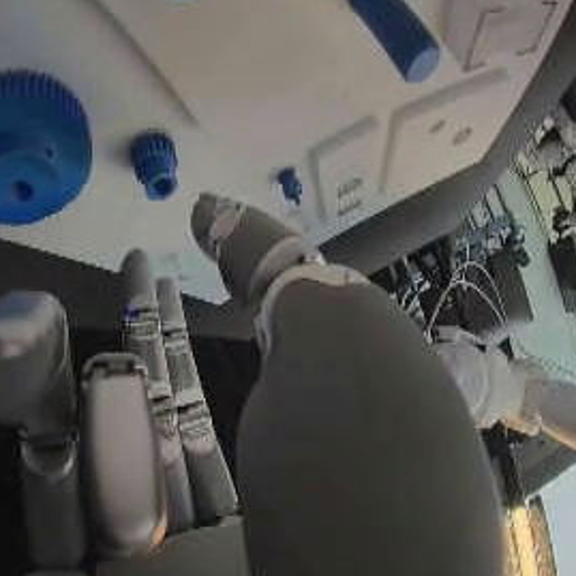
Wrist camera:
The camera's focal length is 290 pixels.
**Question:** How much more distant from the viewpoint is point (x=360, y=52) than the gear at (x=20, y=148)?
**Answer:** 0.070 meters

**Question:** Length of the straight line joining the board at (x=273, y=80) and point (x=470, y=202)?
**Answer:** 0.526 meters

**Question:** Any idea how far the gear at (x=20, y=148) is from point (x=360, y=52)?
**Answer:** 0.156 meters

**Question:** For the board at (x=273, y=80) and point (x=7, y=183), whose distance to the camera is larger?
**Answer:** The board at (x=273, y=80)

**Question:** Distance of point (x=268, y=80) from the lens?
**Answer:** 0.129 meters

**Question:** which of point (x=258, y=82) and point (x=470, y=202) does the camera see from farther away
**Answer:** Point (x=470, y=202)

**Question:** depth from camera for point (x=54, y=245)
**Answer:** 0.137 meters

